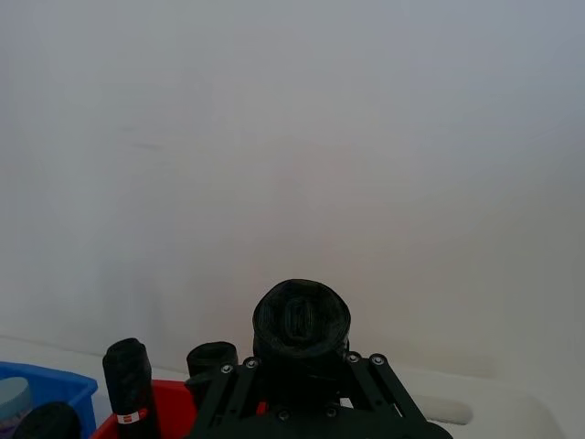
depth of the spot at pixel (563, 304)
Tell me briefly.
Along the camera's viewing axis, the spot at pixel (563, 304) is 377 millimeters out.
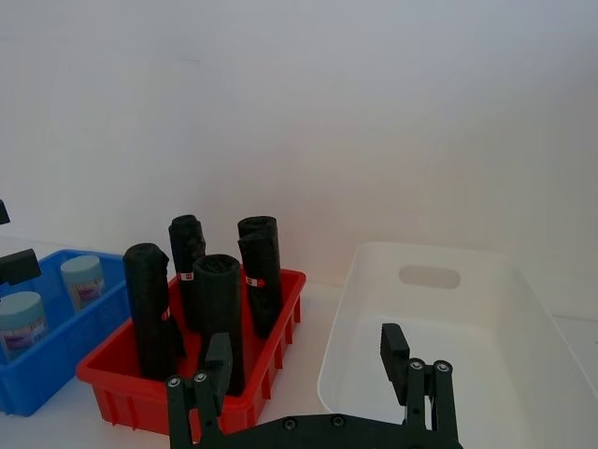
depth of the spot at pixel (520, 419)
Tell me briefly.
Along the camera's viewing axis, the spot at pixel (520, 419) is 358 millimeters out.
